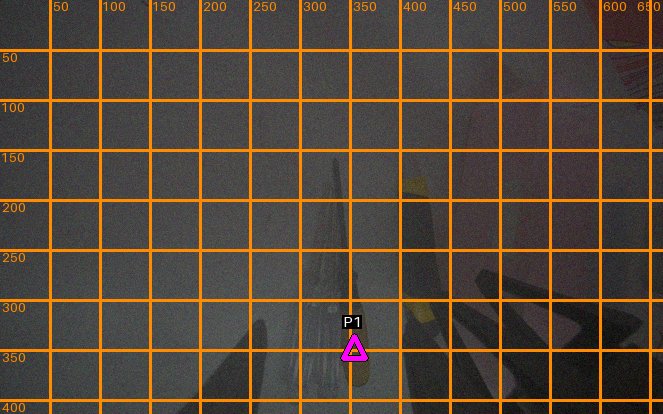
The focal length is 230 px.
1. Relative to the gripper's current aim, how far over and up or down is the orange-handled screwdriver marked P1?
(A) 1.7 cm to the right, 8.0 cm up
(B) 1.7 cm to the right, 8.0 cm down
B
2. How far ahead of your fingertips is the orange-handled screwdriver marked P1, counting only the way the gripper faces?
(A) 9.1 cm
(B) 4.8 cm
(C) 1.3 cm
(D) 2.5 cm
B
